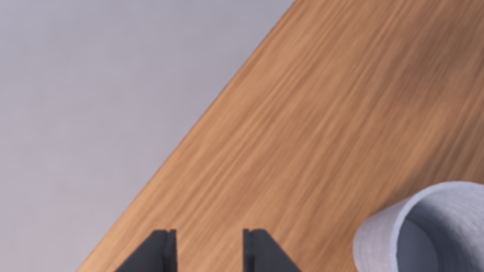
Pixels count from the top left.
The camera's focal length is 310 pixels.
- What's the approach distance from the fingertips to the cup at (431, 265)?
- ~10.2 cm
- What's the straight-line gap from fingertip to the surface at (440, 255)?
- ~20.2 cm
- left/right + up/down from the gripper axis to the cup at (431, 265)
- 15.4 cm to the right and 7.7 cm down
- How much space is there between your fingertips and the surface at (417, 166)?
- ~21.4 cm
